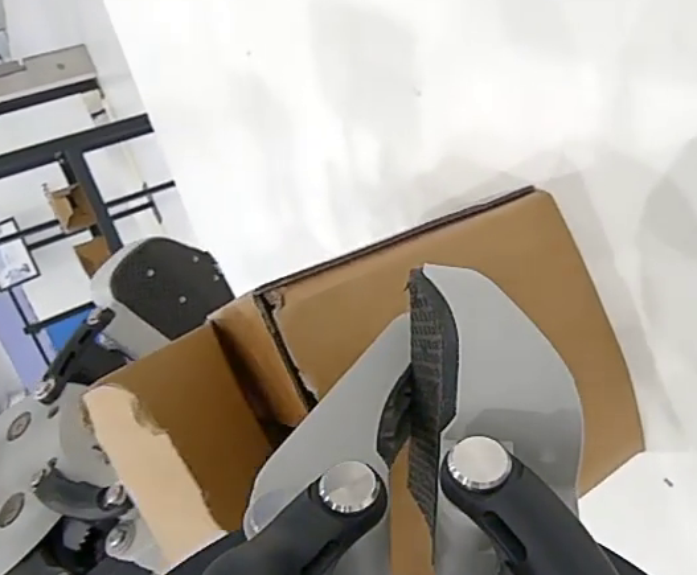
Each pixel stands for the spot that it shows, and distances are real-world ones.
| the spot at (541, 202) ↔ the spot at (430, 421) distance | 0.076 meters |
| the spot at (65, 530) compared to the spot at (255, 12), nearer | the spot at (65, 530) |
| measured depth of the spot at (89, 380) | 0.252 meters |
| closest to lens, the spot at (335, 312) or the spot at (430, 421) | the spot at (430, 421) |
